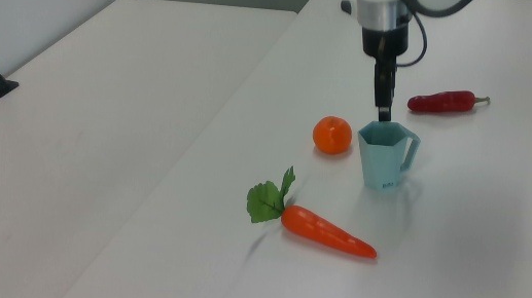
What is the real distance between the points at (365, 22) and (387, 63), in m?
0.079
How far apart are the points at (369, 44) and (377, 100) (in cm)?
9.1
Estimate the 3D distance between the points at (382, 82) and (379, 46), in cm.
5.8
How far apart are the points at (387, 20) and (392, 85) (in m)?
0.123
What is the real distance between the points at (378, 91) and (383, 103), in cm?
2.5
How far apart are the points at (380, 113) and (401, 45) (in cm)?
12.2
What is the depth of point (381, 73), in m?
1.016
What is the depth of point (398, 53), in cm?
101.4
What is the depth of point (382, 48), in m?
1.004
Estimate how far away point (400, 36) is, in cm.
99.9
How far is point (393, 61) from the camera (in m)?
1.063
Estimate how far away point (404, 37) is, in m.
1.007
